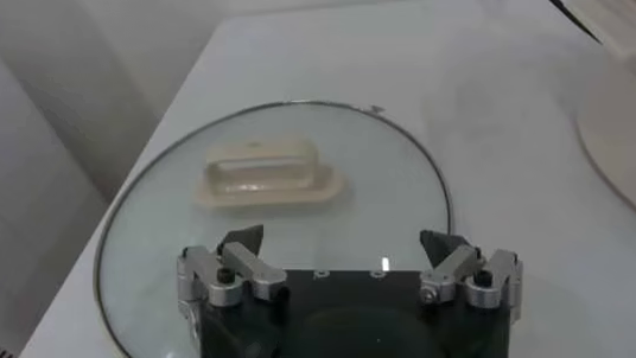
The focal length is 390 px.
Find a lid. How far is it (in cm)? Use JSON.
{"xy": [350, 232], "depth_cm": 29.8}
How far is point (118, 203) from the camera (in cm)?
34.6
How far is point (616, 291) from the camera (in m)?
0.242
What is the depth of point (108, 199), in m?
0.951
